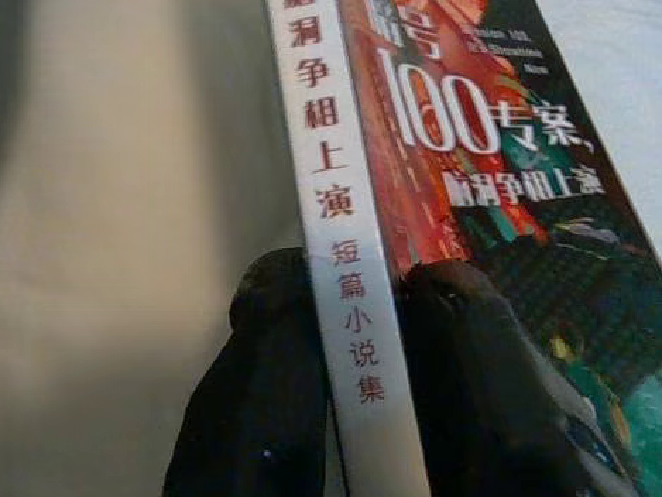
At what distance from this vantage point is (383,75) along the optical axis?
0.489ft

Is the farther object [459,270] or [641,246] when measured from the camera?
[641,246]

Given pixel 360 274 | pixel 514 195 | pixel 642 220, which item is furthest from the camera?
pixel 642 220

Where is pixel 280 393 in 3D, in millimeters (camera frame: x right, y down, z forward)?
(-6, 17, 68)

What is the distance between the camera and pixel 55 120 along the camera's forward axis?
5.76 inches

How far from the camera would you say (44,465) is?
0.116m

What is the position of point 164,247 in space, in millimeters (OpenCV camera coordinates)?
(-41, 0, 141)

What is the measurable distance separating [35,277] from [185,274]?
3.3 cm

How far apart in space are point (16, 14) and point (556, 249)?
6.20 inches

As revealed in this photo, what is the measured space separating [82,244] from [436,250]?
8.4 cm

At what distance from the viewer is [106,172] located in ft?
0.477

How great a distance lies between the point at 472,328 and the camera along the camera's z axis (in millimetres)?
75

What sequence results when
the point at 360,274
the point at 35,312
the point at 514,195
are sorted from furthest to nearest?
the point at 514,195
the point at 35,312
the point at 360,274

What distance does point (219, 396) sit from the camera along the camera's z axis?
67 millimetres

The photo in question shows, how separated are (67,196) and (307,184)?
89mm

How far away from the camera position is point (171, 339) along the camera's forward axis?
0.434 feet

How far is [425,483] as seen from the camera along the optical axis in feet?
0.234

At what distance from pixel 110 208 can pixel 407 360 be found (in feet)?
0.313

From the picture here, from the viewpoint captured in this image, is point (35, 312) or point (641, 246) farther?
point (641, 246)

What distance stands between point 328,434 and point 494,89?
12.8 cm

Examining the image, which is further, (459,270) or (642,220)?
(642,220)

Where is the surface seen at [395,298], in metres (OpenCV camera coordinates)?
(0.008, 0.007, 0.075)

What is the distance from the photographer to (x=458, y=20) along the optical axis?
17.7cm
